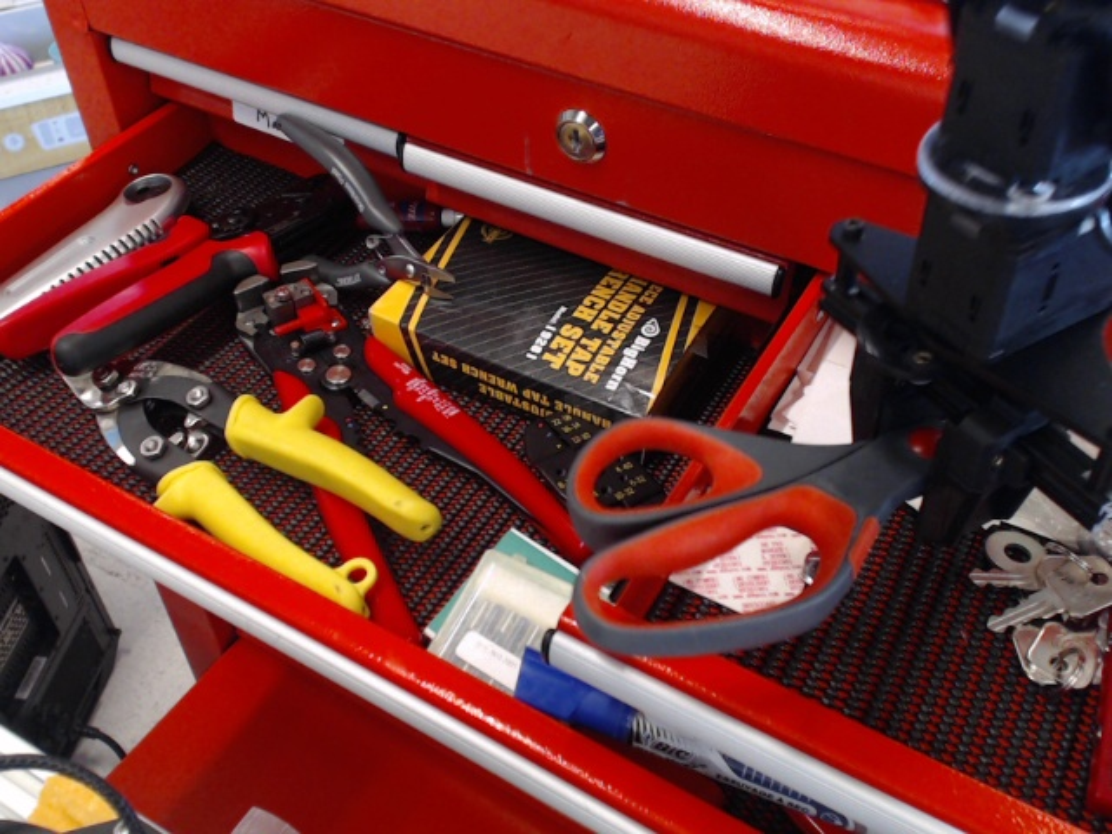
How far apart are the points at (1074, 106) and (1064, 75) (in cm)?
0.8
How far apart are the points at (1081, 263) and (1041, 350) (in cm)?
2.2
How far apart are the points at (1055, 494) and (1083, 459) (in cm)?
1.0
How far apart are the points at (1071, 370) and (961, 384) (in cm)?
2.9
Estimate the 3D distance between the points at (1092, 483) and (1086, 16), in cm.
10.3
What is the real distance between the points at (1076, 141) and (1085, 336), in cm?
5.8
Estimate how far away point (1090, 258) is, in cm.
23.9
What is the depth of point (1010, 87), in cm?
20.8
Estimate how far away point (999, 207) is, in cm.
21.5
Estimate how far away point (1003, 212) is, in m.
0.216
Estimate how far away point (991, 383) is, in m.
0.266
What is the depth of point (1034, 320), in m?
0.245
